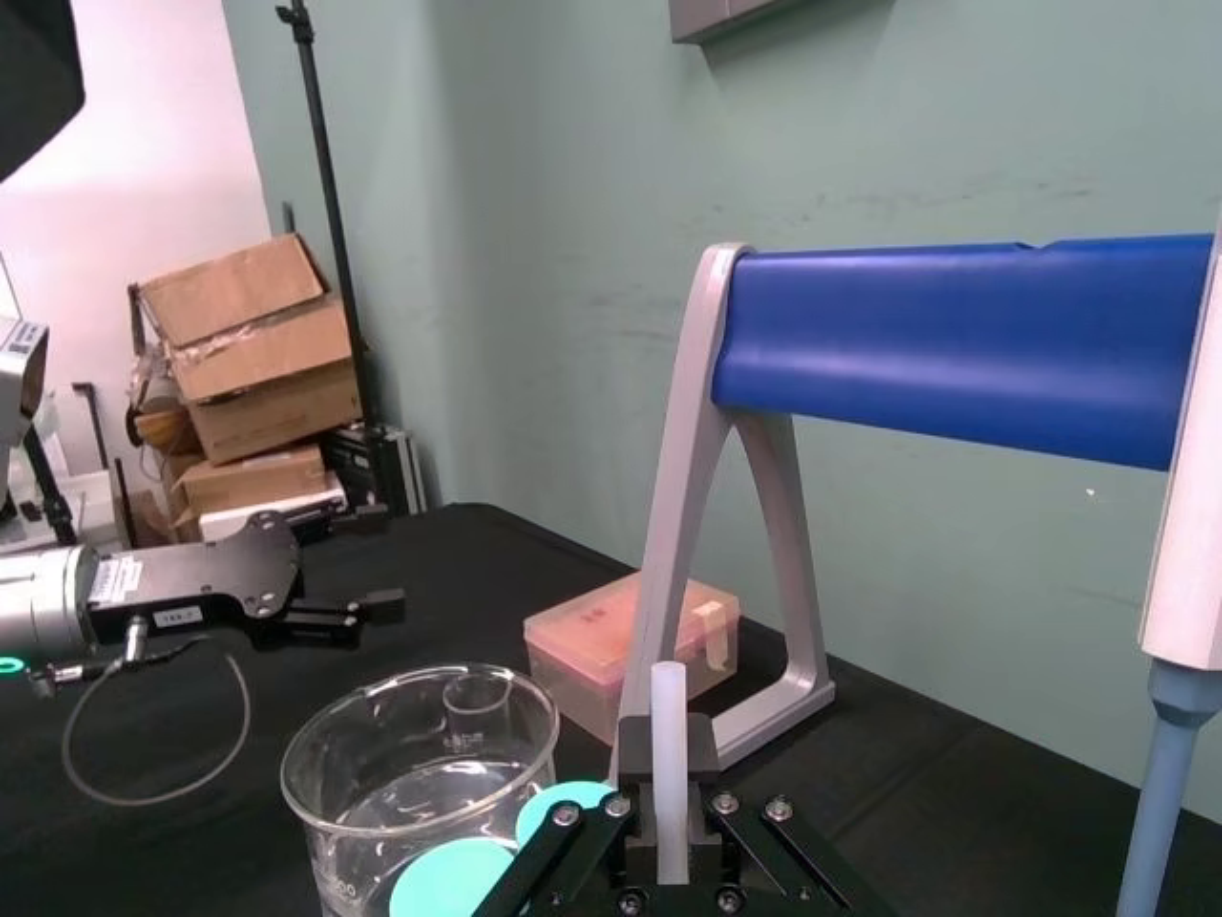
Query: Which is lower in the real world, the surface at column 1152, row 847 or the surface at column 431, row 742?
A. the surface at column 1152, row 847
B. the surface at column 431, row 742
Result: B.
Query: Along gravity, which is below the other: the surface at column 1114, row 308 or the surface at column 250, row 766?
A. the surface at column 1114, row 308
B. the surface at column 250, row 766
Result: B.
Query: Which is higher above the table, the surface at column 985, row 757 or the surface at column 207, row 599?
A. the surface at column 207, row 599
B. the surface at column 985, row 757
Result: A.
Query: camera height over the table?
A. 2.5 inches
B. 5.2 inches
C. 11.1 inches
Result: C.
